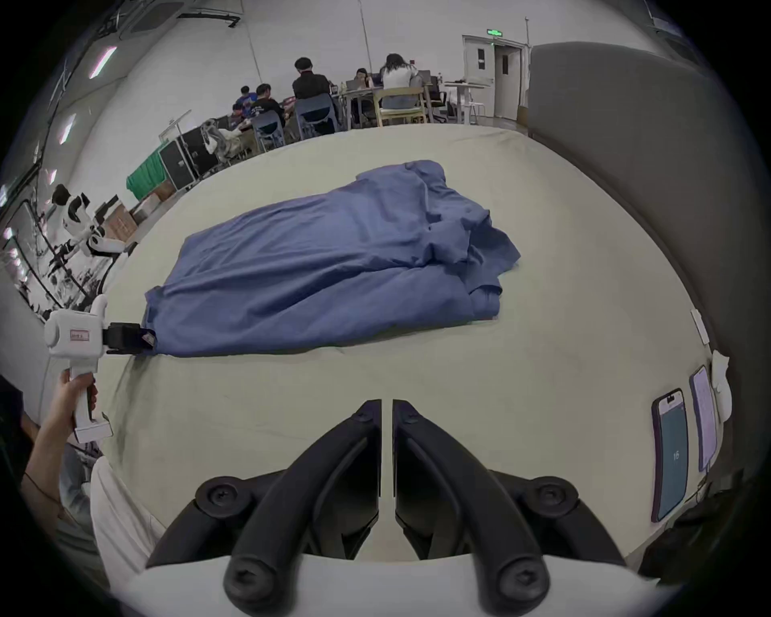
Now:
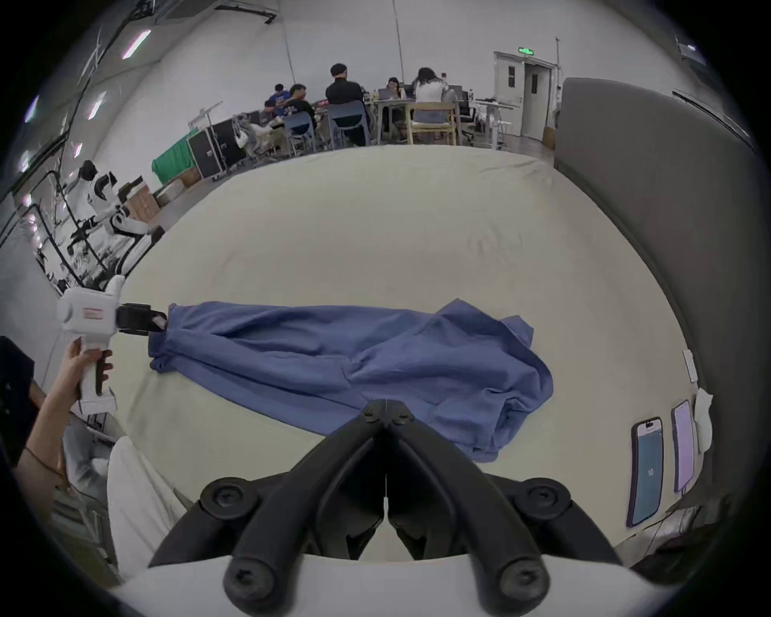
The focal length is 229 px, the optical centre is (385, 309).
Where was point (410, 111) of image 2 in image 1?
[378, 100]
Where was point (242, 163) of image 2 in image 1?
[215, 169]
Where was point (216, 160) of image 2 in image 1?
[188, 169]
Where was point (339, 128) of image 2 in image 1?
[308, 123]
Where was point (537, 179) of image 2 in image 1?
[511, 146]
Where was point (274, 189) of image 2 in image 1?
[236, 186]
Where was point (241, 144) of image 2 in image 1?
[211, 149]
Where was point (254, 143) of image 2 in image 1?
[224, 147]
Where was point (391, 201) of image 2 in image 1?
[350, 178]
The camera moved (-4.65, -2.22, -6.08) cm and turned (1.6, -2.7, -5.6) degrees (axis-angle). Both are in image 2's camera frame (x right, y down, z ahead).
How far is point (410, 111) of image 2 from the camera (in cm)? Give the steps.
Match in image 1: (378, 100)
Lens distortion: too large to triangulate
Depth ≈ 201.5 cm
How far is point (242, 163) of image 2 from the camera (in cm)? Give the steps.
Match in image 1: (215, 169)
Lens distortion: too large to triangulate
Depth ≈ 424.3 cm
